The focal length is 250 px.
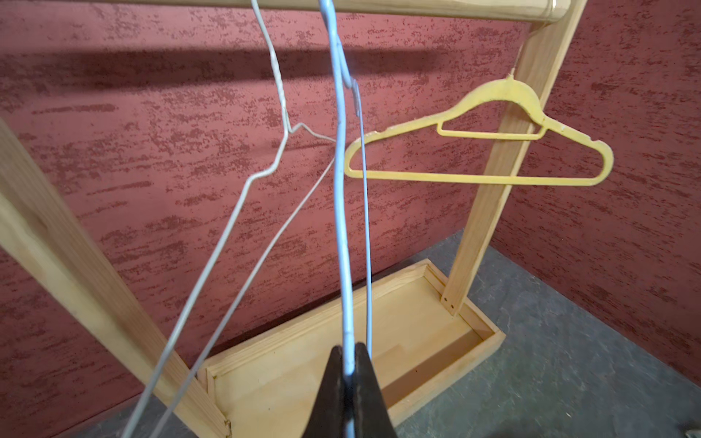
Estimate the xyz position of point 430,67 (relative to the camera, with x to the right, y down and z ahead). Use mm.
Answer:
(150, -256, 449)

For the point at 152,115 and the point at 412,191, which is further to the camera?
the point at 412,191

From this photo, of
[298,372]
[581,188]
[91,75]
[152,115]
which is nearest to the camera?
[91,75]

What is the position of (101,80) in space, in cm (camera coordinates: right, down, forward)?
(-25.1, -13.0, 25.1)

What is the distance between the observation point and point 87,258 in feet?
0.609

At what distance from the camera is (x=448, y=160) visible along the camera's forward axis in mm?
616

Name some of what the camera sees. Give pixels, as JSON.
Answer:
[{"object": "blue wire hanger", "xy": [343, 227]}, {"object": "yellow plastic hanger", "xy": [474, 177]}]

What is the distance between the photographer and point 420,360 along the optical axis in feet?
1.673

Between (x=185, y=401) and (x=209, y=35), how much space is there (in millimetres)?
394

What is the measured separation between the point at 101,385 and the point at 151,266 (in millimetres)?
257

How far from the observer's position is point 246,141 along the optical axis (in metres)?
0.350

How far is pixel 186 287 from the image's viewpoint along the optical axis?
41.8cm

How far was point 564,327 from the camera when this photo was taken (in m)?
0.579

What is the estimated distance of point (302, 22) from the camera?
31.2 cm

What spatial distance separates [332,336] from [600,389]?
0.537 meters

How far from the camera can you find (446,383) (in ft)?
1.512

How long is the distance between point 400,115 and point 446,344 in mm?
461

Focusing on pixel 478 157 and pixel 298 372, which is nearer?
pixel 298 372
